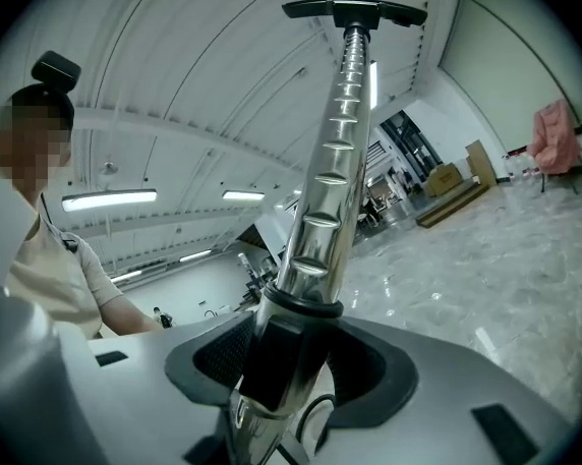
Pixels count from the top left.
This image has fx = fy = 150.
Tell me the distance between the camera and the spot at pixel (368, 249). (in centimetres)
~374 centimetres
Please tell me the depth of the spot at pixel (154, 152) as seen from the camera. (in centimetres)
~139 centimetres
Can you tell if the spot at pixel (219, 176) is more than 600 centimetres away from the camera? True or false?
False
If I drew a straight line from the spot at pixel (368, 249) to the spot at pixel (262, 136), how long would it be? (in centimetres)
~349 centimetres
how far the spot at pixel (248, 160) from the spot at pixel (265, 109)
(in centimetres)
~103 centimetres
